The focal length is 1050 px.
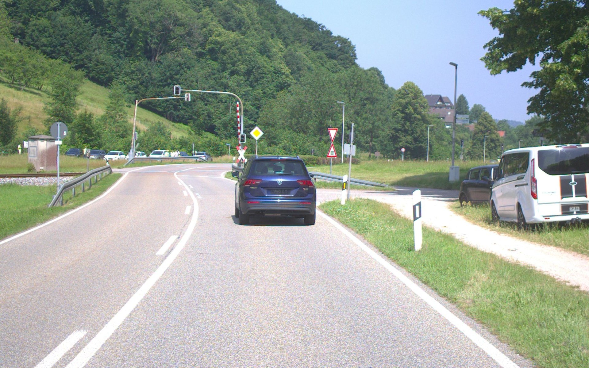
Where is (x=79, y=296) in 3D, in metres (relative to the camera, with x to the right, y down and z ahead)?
(-2.46, 1.33, 12.17)

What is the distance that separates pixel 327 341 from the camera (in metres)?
9.09

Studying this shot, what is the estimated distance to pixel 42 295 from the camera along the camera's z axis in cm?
1216

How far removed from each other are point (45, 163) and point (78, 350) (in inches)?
2577

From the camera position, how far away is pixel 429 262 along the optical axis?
15529mm

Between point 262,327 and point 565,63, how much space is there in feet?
99.0

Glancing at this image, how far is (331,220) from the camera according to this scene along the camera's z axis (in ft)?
89.2

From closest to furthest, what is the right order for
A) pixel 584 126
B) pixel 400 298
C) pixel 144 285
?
pixel 400 298 < pixel 144 285 < pixel 584 126

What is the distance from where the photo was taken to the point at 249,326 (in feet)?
32.6

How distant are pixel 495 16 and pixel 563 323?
28321 millimetres

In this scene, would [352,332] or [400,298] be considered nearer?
[352,332]

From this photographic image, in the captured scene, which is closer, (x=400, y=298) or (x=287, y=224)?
(x=400, y=298)

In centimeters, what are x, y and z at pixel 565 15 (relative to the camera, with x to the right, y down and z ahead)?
(952, -571, 3660)

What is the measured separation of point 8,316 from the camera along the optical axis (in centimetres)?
1061

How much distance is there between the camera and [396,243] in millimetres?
18416

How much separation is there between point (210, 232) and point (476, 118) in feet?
106

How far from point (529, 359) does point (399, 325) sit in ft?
6.68

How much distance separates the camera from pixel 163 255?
56.4ft

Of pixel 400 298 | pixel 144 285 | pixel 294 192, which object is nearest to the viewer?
pixel 400 298

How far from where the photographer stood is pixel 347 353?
28.1 ft

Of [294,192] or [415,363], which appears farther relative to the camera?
[294,192]

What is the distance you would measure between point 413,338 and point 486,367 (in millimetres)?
1401

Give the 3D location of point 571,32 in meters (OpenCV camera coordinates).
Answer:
(9.57, -5.04, 35.99)
